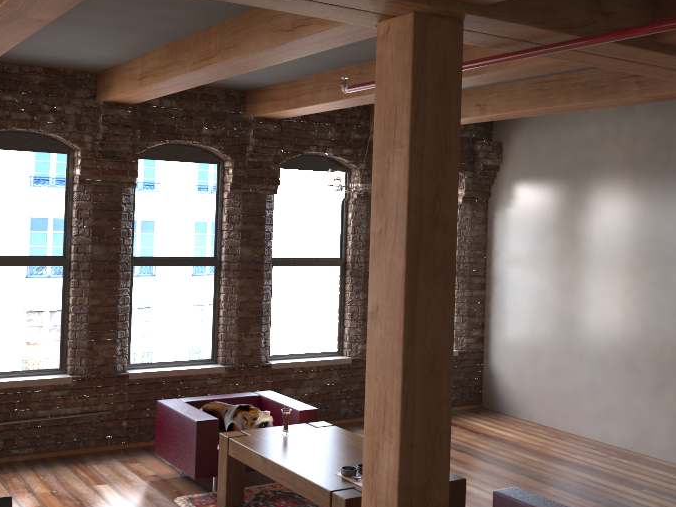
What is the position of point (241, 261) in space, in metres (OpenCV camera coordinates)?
(-0.95, 0.08, 8.78)

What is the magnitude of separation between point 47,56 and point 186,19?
207cm

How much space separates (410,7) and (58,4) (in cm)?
169

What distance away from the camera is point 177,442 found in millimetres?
7108

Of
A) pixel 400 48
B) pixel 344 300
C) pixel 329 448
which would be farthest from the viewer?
pixel 344 300

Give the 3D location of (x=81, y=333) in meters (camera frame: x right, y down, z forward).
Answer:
(-2.29, 0.71, 8.02)

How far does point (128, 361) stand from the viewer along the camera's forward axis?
8.39 metres

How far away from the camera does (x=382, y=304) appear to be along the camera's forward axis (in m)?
4.06

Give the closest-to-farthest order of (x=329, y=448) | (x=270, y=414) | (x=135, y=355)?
(x=329, y=448)
(x=270, y=414)
(x=135, y=355)

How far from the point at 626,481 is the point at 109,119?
546 cm

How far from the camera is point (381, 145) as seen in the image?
4.08m

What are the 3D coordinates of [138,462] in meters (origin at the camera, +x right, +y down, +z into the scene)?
(-1.72, 1.80, 7.80)

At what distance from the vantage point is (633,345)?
862 cm

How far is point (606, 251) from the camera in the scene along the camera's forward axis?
29.2 ft

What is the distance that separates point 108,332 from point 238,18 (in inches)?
148

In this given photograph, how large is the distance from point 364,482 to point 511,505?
1.32 metres

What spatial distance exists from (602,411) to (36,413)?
17.7 ft

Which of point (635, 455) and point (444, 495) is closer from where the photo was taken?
point (444, 495)

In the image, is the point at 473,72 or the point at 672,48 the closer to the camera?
the point at 672,48

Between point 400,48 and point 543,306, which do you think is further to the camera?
point 543,306

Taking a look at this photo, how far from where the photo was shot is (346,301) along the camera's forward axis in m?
9.58

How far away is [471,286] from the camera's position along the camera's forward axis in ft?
33.9

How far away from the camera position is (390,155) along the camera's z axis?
4.02 meters
